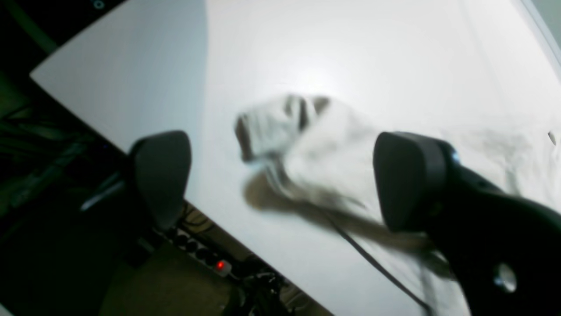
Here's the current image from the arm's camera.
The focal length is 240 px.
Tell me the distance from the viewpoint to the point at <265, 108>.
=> roughly 10.1 inches
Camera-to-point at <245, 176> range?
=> roughly 9.4 inches
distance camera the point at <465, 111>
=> roughly 14.0 inches
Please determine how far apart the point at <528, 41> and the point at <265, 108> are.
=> roughly 21.4 inches
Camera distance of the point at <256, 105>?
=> roughly 9.9 inches
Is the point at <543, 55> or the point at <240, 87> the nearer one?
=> the point at <240, 87>
